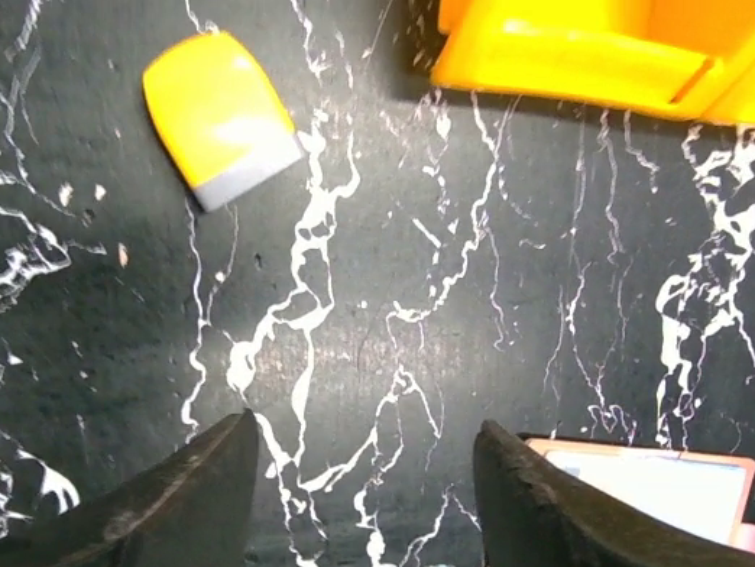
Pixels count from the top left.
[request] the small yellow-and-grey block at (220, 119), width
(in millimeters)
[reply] 43 millimeters.
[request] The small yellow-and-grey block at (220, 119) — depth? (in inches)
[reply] 8.5 inches.
